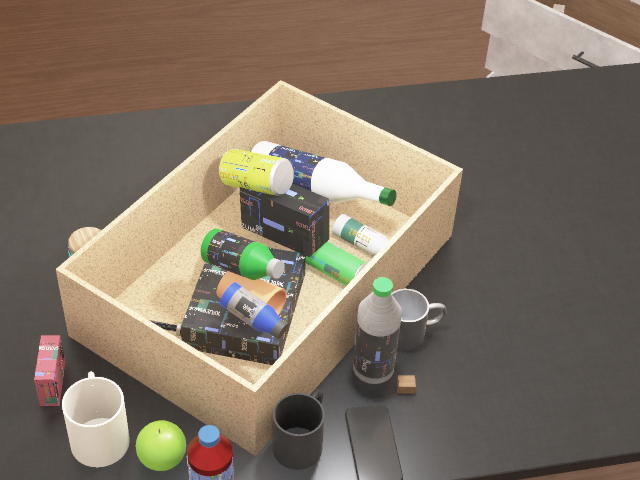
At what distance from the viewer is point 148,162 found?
7.539ft

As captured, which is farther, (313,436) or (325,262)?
(325,262)

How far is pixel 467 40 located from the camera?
393.0 cm

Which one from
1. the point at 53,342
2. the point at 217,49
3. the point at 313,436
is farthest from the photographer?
the point at 217,49

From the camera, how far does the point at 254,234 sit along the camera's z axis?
2.172 m

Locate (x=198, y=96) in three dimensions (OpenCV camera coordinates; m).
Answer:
(-0.380, -0.449, 3.682)

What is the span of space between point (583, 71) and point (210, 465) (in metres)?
1.308

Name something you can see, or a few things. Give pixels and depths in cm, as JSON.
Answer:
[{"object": "block", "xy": [406, 384], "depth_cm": 193.0}, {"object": "box", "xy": [287, 218], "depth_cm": 203.2}]

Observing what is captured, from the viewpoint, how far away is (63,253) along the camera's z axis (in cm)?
212.6

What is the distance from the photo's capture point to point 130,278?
2.066 m

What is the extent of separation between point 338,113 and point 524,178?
1.344 ft

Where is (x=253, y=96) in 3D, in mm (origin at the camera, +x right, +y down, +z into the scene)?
(-209, -450, 3692)

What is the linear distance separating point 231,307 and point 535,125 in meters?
0.876

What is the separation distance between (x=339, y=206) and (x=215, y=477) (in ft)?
2.233

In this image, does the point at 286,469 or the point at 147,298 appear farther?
the point at 147,298

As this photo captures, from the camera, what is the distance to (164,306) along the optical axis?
204.6cm

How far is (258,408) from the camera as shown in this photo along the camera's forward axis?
1.766 m

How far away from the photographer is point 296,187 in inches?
81.13
